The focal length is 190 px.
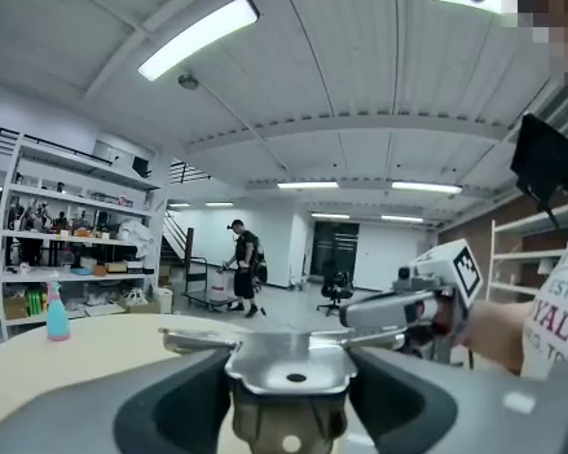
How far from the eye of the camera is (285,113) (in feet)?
8.059

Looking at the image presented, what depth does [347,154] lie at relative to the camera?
3220 mm

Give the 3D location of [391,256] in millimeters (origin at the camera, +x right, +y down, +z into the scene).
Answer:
(2893, 744, 4816)

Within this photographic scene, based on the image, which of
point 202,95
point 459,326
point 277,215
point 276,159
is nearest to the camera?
point 459,326

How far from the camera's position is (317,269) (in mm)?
5225

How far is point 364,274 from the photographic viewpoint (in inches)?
195.59

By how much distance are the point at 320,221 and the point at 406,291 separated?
17.334 ft

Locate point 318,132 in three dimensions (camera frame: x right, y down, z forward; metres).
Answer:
(0.457, -1.262, 2.494)

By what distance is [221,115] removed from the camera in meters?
2.566

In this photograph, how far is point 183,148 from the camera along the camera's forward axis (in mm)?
3245

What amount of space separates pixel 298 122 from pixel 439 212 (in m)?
4.491

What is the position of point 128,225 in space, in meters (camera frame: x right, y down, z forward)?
(-1.976, -0.071, 2.121)

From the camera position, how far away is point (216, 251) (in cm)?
541.4

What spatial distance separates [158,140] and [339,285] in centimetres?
412.5

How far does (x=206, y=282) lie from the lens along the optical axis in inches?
136.68

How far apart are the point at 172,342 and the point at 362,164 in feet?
12.875

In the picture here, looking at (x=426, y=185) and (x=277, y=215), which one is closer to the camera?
(x=426, y=185)

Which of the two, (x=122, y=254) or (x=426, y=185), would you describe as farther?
(x=426, y=185)

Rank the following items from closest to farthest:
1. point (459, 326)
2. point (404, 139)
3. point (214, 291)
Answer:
point (459, 326) < point (404, 139) < point (214, 291)

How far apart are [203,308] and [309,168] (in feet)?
10.904

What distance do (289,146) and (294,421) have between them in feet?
11.424

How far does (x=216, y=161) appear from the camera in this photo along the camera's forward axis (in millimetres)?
3884

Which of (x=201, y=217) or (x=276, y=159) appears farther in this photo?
(x=201, y=217)
